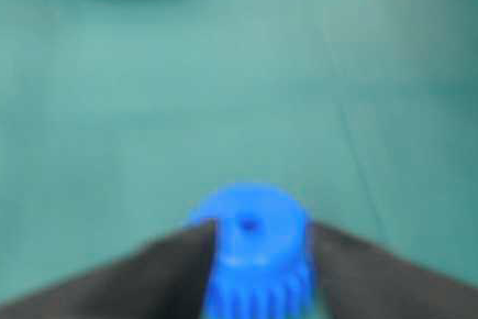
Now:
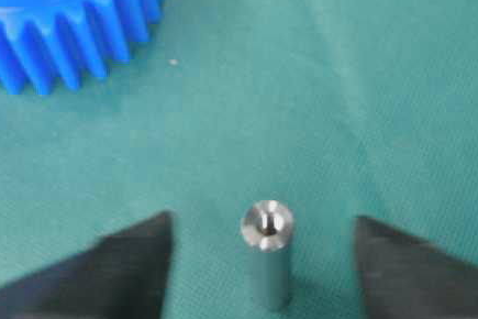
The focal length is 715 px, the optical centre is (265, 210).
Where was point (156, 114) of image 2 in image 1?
out of view
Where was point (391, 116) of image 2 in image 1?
out of view
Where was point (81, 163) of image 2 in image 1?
out of view
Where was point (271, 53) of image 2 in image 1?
hidden
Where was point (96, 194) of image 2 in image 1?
out of view
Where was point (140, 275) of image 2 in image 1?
on the gripper
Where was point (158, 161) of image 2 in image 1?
out of view
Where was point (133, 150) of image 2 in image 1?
out of view
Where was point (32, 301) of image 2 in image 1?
on the gripper
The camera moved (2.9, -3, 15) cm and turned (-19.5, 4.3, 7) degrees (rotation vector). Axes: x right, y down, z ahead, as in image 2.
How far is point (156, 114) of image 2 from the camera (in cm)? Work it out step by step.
In image 1: out of view, so can't triangulate
Depth by eye ≈ 22.4 cm
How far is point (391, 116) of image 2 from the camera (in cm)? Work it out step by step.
In image 1: out of view, so can't triangulate
Depth by eye ≈ 22.3 cm
